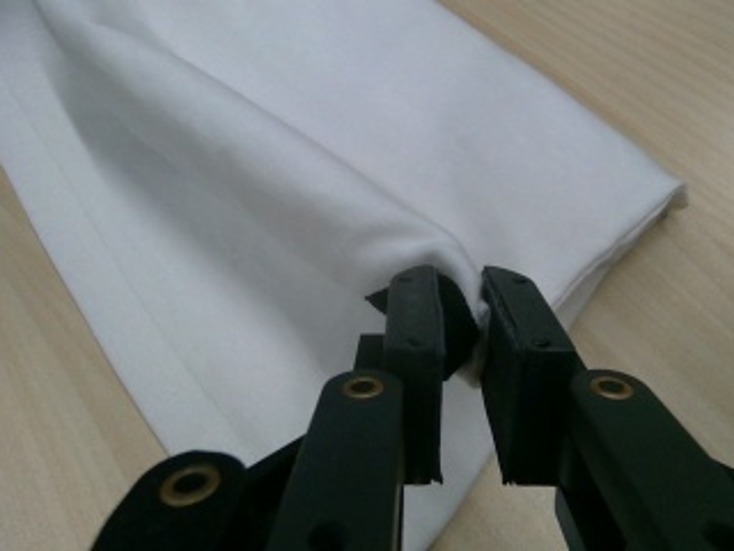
Query: Estimate how far from the lens the point at <517, 524> is. In cm, please. Format: JSON
Result: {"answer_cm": 13.0}
Query: Can you tell if the point at <152, 446> is more than 6cm away from the camera? Format: JSON
Result: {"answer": true}
Query: Tell me: the point at <5, 104> or the point at <629, 249>, which is nearer the camera? Format: JSON
Result: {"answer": "point at <629, 249>"}
Query: Is the distance from the camera to the point at <698, 432> greater than the distance to the point at <191, 191>? Format: JSON
Result: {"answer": false}
Query: distance the point at <152, 446> and the point at <191, 191>
In cm, please. Format: JSON
Result: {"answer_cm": 9.4}
